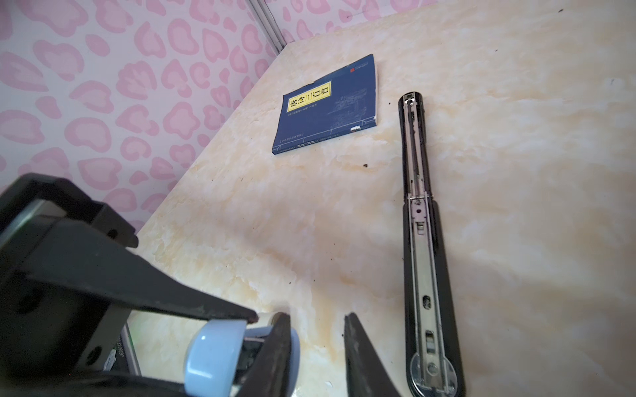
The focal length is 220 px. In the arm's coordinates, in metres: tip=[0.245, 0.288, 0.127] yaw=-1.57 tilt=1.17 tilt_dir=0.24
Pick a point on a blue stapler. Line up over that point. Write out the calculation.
Blue stapler: pixel (210, 357)
Where the gripper would land: (386, 349)
Offset right in the picture ≈ -0.026 m
Offset up in the picture ≈ -0.011 m
Picture right, in the arm's axes = (cos(yaw), sin(yaw)) = (cos(-1.57), sin(-1.57)) = (0.001, -1.000)
Picture up, in the arm's axes = (-sin(yaw), cos(yaw)) = (1.000, 0.001)
Move = offset right × picture right + offset up × picture up = -0.026 × (0.001, -1.000) + (-0.011) × (1.000, 0.001) = (-0.011, 0.026) m
Target = tip + move = (0.245, 0.288) + (-0.011, 0.026) = (0.234, 0.314) m
Length of the move = √((-0.011)² + 0.026²) = 0.028 m
Lined up before the move (within 0.02 m)? 0.028 ≥ 0.02, so no
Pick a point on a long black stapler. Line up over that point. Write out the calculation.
Long black stapler: pixel (421, 240)
Where the gripper would land: (386, 349)
Offset right in the picture ≈ 0.048 m
Offset up in the picture ≈ 0.068 m
Picture right, in the arm's axes = (cos(yaw), sin(yaw)) = (cos(-1.57), sin(-1.57)) = (0.001, -1.000)
Picture up, in the arm's axes = (-sin(yaw), cos(yaw)) = (1.000, 0.001)
Move = offset right × picture right + offset up × picture up = 0.048 × (0.001, -1.000) + 0.068 × (1.000, 0.001) = (0.068, -0.048) m
Target = tip + move = (0.245, 0.288) + (0.068, -0.048) = (0.313, 0.240) m
Length of the move = √(0.068² + (-0.048)²) = 0.083 m
Lined up before the move (within 0.02 m)? 0.083 ≥ 0.02, so no
